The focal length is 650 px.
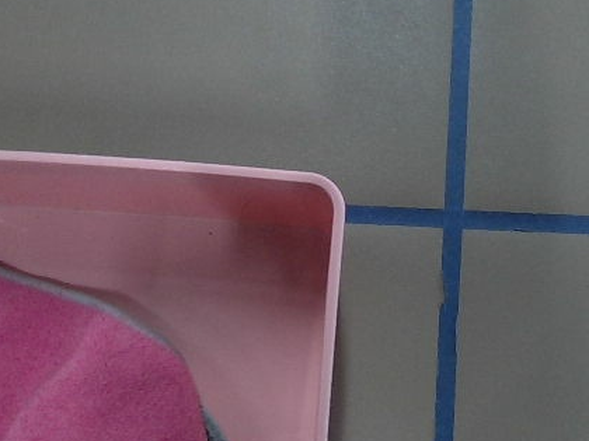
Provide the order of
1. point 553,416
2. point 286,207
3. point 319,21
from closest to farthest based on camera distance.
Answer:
point 286,207, point 553,416, point 319,21

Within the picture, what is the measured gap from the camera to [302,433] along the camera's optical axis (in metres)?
0.343

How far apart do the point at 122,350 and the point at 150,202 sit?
0.251 ft

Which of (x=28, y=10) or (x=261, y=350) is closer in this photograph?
(x=261, y=350)

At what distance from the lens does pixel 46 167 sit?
283 mm

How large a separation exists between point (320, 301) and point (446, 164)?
0.336 feet

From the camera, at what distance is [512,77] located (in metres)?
0.355

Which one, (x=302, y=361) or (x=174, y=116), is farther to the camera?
(x=174, y=116)

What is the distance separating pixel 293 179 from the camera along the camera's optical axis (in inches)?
10.09

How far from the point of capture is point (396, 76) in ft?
1.188

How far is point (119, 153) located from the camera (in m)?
0.375

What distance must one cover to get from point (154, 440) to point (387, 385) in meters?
0.122

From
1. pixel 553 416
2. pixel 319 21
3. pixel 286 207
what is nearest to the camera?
pixel 286 207

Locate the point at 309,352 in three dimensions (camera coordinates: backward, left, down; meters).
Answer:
(-0.348, -0.008, 0.071)

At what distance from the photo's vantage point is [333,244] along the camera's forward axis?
0.251 metres

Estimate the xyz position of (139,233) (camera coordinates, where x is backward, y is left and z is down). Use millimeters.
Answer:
(-365, 86, 7)

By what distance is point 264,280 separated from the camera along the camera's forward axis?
355 mm

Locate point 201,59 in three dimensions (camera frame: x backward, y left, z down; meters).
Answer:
(-0.376, 0.053, -0.092)

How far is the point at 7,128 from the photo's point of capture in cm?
38.4

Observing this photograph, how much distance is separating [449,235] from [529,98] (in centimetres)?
8.8

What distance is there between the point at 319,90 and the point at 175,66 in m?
0.083

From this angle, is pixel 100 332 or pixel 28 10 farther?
pixel 28 10

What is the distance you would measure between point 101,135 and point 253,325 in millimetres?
139
